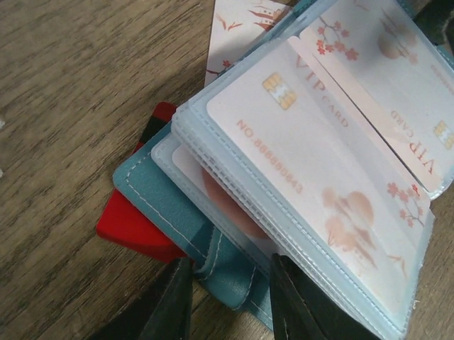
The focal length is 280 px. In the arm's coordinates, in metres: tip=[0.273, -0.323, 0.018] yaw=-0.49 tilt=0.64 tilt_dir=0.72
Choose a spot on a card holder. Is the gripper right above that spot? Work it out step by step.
Card holder: pixel (225, 273)
Going straight down, the gripper lands at: (231, 273)
Error right in the picture ≈ -0.003 m
Error up in the picture ≈ 0.001 m
Picture right, in the arm's axes = (cos(yaw), sin(yaw)) = (cos(-0.49), sin(-0.49)) = (0.882, -0.471)
Picture up, in the arm's axes = (-sin(yaw), cos(yaw)) = (0.471, 0.882)
Move = error right × picture right + error up × picture up = -0.003 × (0.882, -0.471) + 0.001 × (0.471, 0.882) = (-0.002, 0.002) m
Goal = tip + move = (0.273, -0.323) + (-0.002, 0.002) = (0.271, -0.321) m
Distance to move = √((-0.002)² + 0.002²) = 0.003 m
Lined up (within 0.02 m)? 0.003 < 0.02, so yes
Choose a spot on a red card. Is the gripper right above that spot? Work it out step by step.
Red card: pixel (123, 226)
Going straight down, the gripper lands at: (231, 273)
Error right in the picture ≈ -0.037 m
Error up in the picture ≈ 0.016 m
Picture right, in the arm's axes = (cos(yaw), sin(yaw)) = (cos(-0.49), sin(-0.49)) = (0.882, -0.471)
Picture up, in the arm's axes = (-sin(yaw), cos(yaw)) = (0.471, 0.882)
Move = error right × picture right + error up × picture up = -0.037 × (0.882, -0.471) + 0.016 × (0.471, 0.882) = (-0.025, 0.032) m
Goal = tip + move = (0.273, -0.323) + (-0.025, 0.032) = (0.248, -0.291) m
Distance to move = √((-0.025)² + 0.032²) = 0.041 m
Lined up (within 0.02 m)? 0.041 ≥ 0.02, so no
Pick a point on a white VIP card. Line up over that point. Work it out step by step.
White VIP card: pixel (366, 42)
Going straight down, the gripper lands at: (231, 273)
Error right in the picture ≈ 0.058 m
Error up in the picture ≈ 0.092 m
Picture right, in the arm's axes = (cos(yaw), sin(yaw)) = (cos(-0.49), sin(-0.49)) = (0.882, -0.471)
Picture up, in the arm's axes = (-sin(yaw), cos(yaw)) = (0.471, 0.882)
Move = error right × picture right + error up × picture up = 0.058 × (0.882, -0.471) + 0.092 × (0.471, 0.882) = (0.094, 0.054) m
Goal = tip + move = (0.273, -0.323) + (0.094, 0.054) = (0.367, -0.269) m
Distance to move = √(0.094² + 0.054²) = 0.108 m
Lined up already (within 0.02 m)? 0.108 ≥ 0.02, so no
